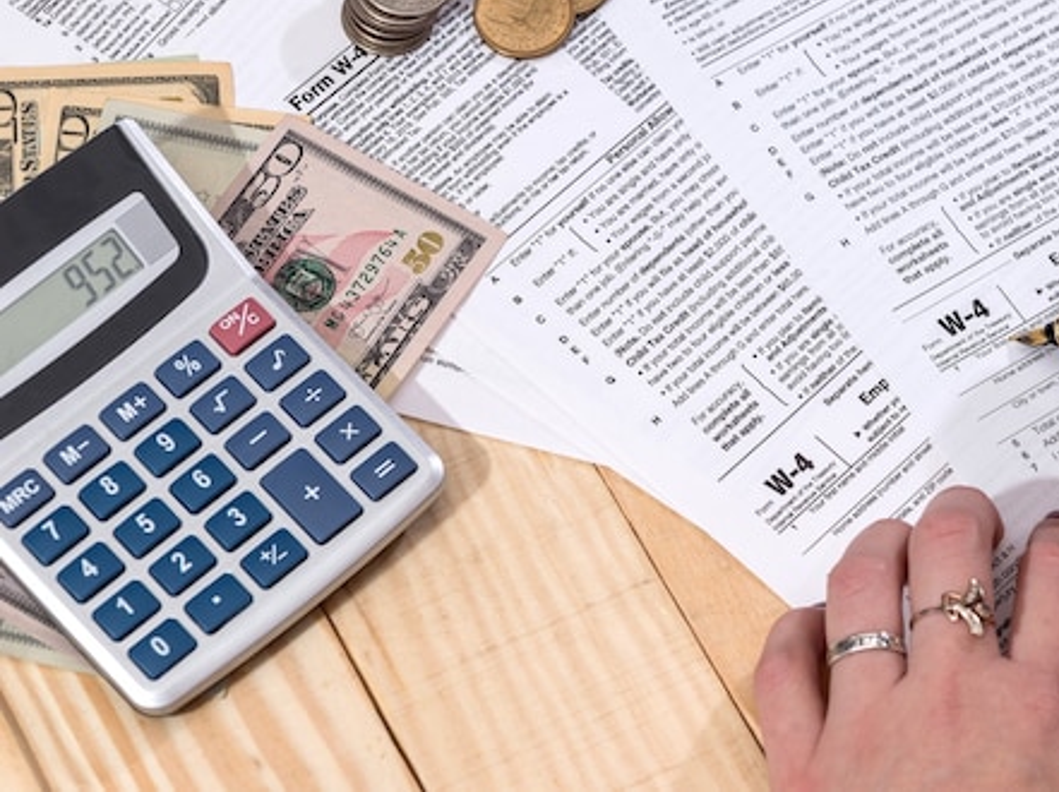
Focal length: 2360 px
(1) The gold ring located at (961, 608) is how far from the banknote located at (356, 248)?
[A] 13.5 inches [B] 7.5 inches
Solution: [B] 7.5 inches
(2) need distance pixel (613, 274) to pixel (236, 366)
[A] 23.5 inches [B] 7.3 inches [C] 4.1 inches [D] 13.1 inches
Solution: [C] 4.1 inches
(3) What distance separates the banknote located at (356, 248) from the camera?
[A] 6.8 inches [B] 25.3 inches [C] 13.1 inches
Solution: [B] 25.3 inches
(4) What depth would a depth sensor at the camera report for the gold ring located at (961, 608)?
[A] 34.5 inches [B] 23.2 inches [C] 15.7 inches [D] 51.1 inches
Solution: [B] 23.2 inches
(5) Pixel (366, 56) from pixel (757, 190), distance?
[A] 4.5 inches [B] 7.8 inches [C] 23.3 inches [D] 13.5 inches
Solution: [A] 4.5 inches
